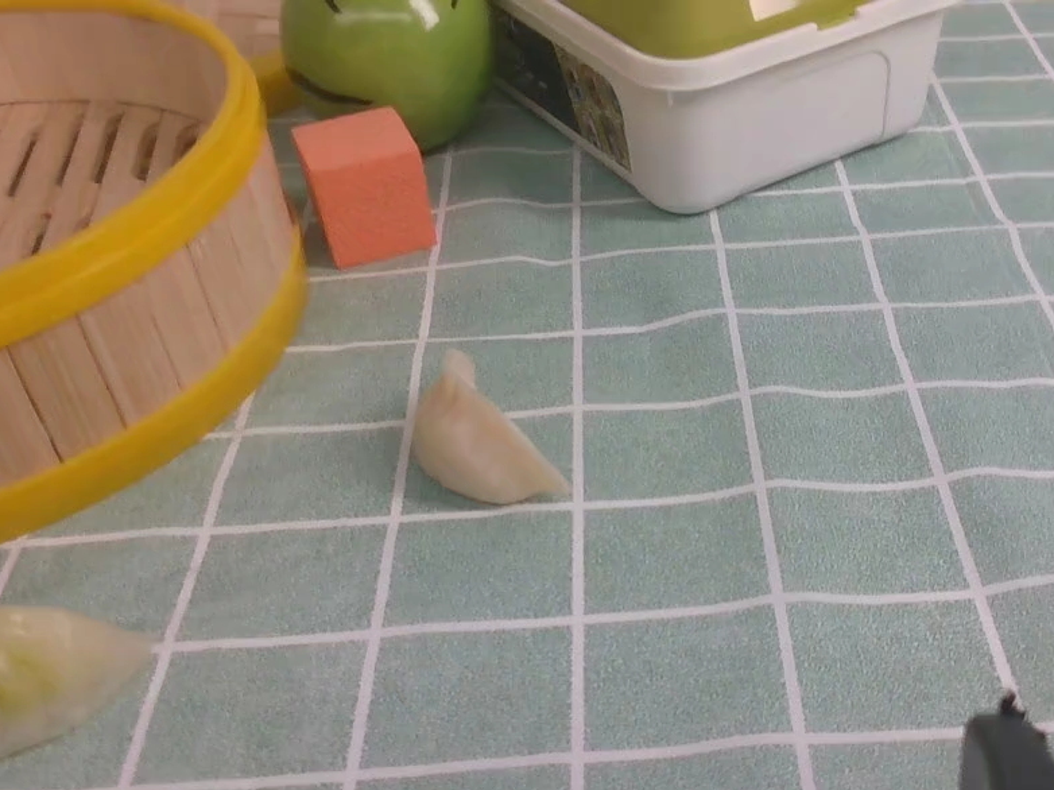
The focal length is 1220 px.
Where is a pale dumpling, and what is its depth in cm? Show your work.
Pixel: (2, 676)
Opposite edges: (5, 607), (33, 746)
Size in pixels = sqrt((33 - 5)^2 + (746 - 607)^2) = 142 px
Physical size ≈ 3.1 cm
Distance = focal length * physical size / size in pixels = 1220 * 3.1 / 142 = 26.6 cm
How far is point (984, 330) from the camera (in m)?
0.36
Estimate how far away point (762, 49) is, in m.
0.38
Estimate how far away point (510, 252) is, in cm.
40.7
